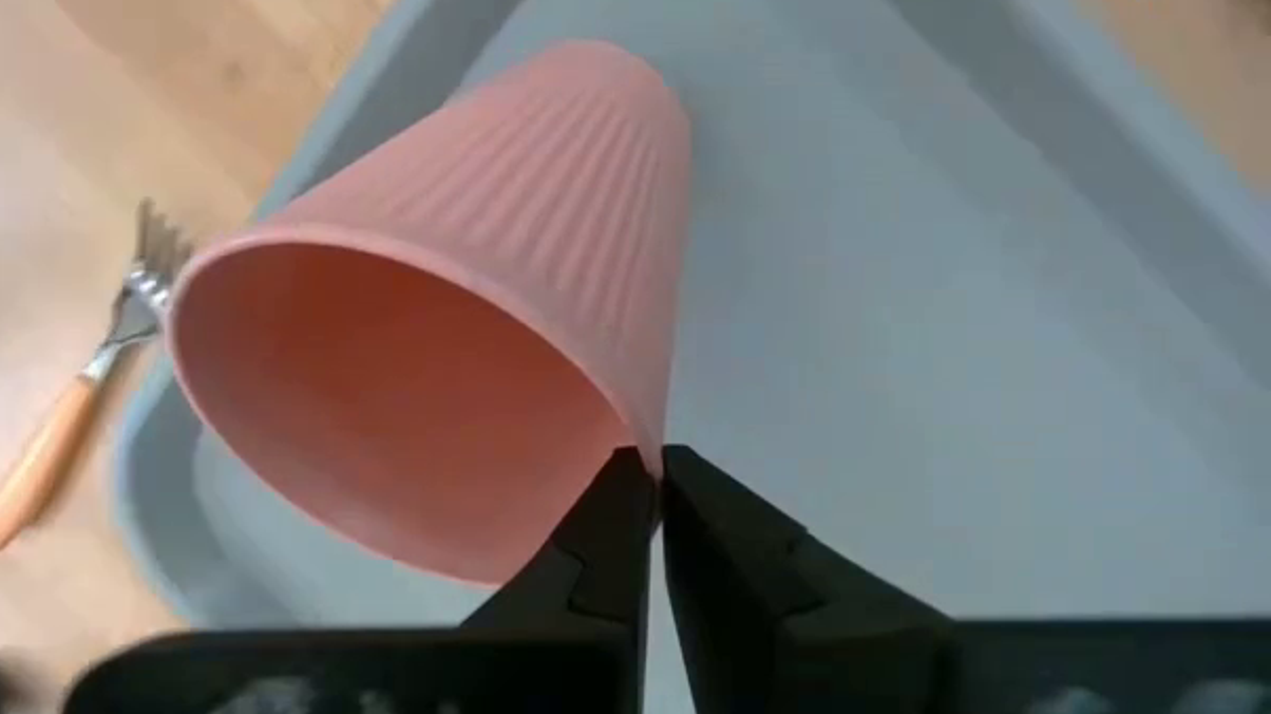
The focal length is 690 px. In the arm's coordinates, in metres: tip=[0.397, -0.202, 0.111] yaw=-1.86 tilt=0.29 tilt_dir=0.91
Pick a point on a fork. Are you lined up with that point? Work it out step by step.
Fork: at (26, 493)
Spot straight below the gripper: (722, 343)
Error right in the image ≈ -0.308 m
Error up in the image ≈ -0.091 m
Image right, in the arm's axes = (cos(yaw), sin(yaw)) = (cos(-1.86), sin(-1.86)) = (-0.285, -0.958)
Image up, in the arm's axes = (-sin(yaw), cos(yaw)) = (0.958, -0.285)
Move = error right * image right + error up * image up = -0.308 * (-0.285, -0.958) + (-0.091) * (0.958, -0.285) = (0.001, 0.321) m
Goal = tip + move = (0.397, -0.202) + (0.001, 0.321) = (0.398, 0.119) m
Distance to move = sqrt(0.001^2 + 0.321^2) = 0.321 m
Lined up (within 0.02 m)? 0.321 >= 0.02, so no
